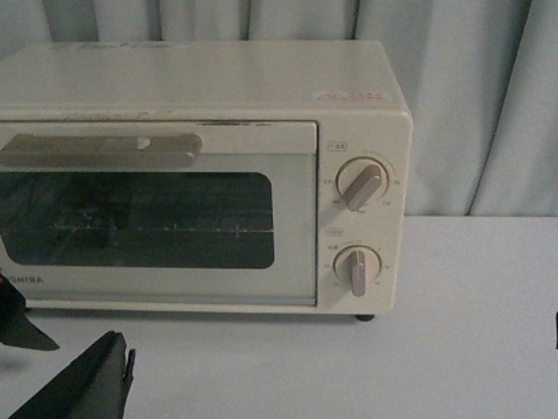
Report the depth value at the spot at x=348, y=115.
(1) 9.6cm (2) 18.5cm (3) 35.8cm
(3)
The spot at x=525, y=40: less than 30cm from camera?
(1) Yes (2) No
(2)
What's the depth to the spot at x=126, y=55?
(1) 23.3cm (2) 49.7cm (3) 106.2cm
(2)
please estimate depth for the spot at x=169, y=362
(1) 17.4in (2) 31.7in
(1)
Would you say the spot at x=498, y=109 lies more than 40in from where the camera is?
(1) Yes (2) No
(2)
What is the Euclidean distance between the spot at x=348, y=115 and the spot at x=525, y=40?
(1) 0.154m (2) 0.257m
(2)
